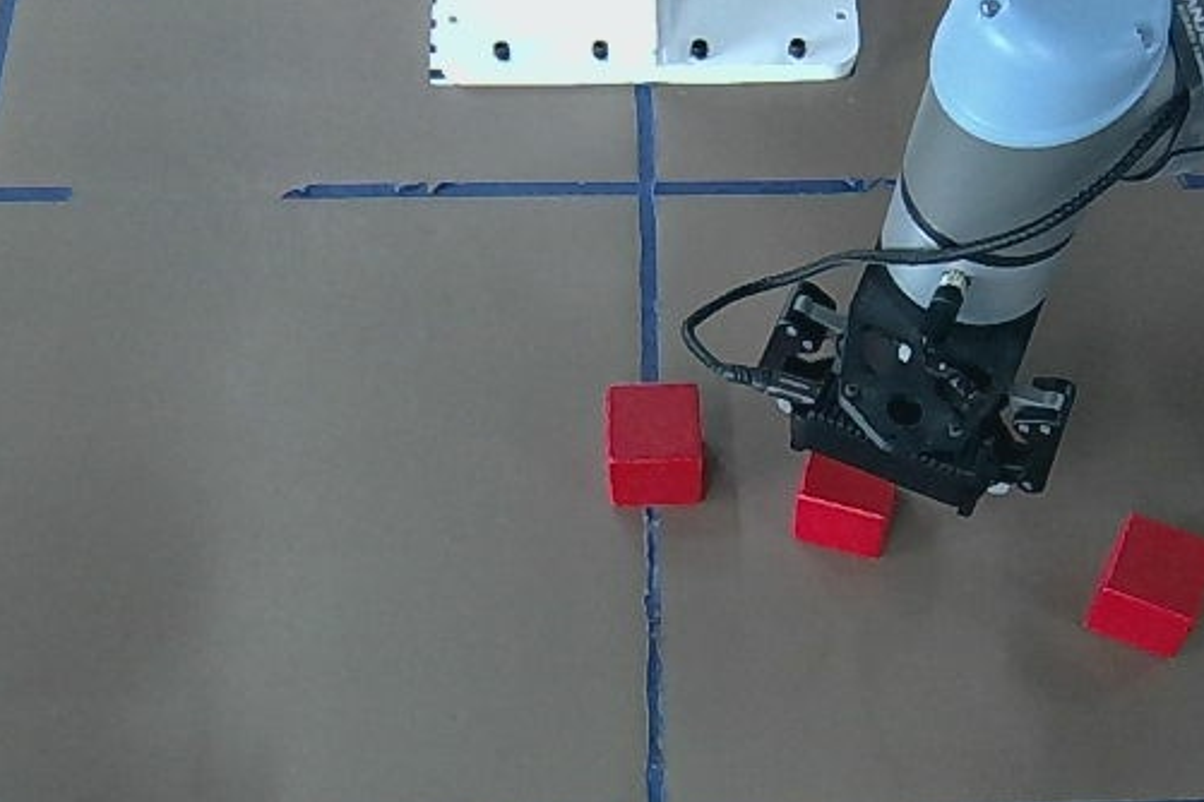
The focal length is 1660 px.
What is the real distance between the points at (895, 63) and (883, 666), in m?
0.412
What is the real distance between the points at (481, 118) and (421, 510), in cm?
27.1
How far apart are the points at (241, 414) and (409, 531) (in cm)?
12.5
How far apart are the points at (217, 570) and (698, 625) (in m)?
0.258
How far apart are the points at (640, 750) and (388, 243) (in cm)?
34.9
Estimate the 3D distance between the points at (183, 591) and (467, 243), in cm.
26.3
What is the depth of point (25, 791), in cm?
82.7
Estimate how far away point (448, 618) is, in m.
0.880
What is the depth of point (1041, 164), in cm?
59.9
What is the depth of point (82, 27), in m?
1.023
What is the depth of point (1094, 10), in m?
0.564
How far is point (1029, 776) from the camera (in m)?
0.852
